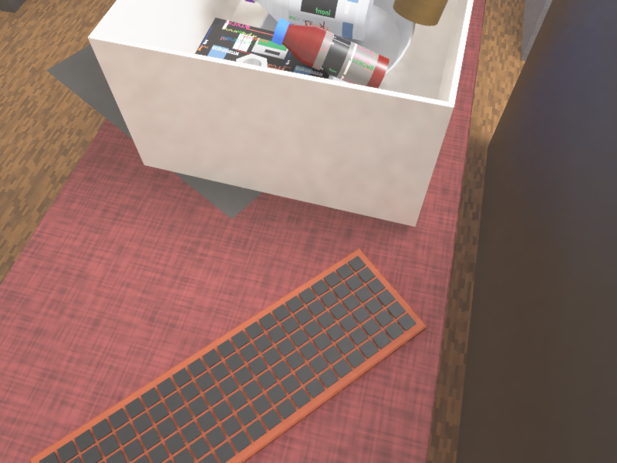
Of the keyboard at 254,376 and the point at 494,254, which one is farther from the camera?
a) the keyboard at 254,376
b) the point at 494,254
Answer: b
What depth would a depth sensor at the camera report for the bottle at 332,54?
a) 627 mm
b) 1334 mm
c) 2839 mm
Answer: a
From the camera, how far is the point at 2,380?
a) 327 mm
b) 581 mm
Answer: b
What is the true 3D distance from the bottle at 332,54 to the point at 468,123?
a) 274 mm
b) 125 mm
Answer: a
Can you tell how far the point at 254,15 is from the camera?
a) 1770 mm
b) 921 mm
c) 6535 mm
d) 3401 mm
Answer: b
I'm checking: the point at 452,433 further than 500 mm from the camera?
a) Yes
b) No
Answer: a
